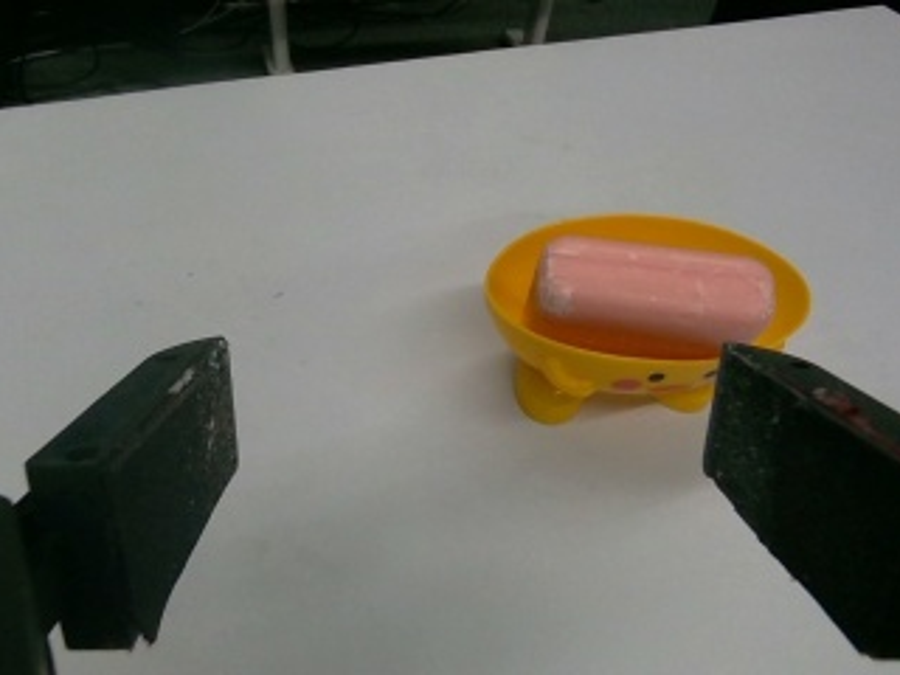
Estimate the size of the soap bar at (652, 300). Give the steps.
Physical size ≈ 7.8 cm
Opposite edges: (532, 287), (773, 315)
Size in the image = √((773 - 532)² + (315 - 287)²) = 243 px
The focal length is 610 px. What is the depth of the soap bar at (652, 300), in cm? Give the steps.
Distance = focal length × physical size / size in the image = 610 × 7.8 / 243 = 19.6 cm
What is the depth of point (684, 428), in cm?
25.7
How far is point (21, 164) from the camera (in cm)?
32.8
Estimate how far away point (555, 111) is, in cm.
40.5
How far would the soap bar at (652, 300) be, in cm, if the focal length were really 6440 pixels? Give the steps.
Distance = focal length × physical size / size in the image = 6440 × 7.8 / 243 = 206.7 cm
